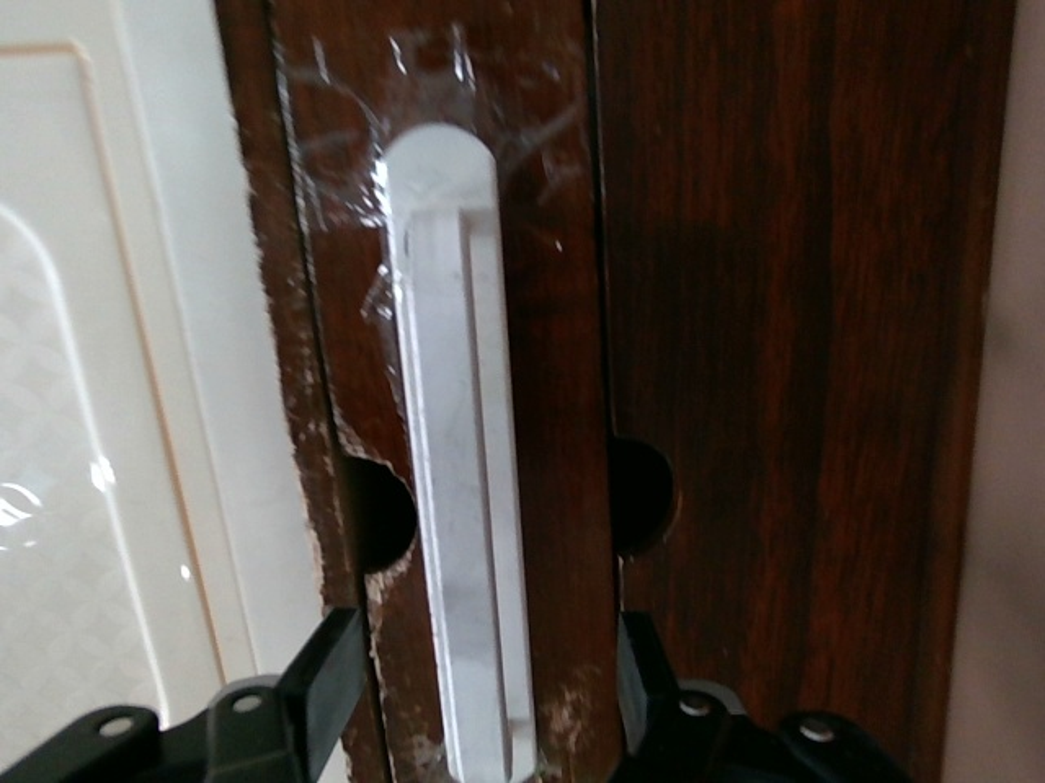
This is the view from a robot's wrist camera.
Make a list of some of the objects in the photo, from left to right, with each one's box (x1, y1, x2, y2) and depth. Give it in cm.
1. white door: [0, 0, 320, 768]; 20.7 cm
2. dark wooden cabinet: [216, 0, 1012, 783]; 18.3 cm
3. clear plastic tape: [289, 23, 591, 416]; 16.9 cm
4. white door handle: [384, 124, 536, 783]; 14.6 cm

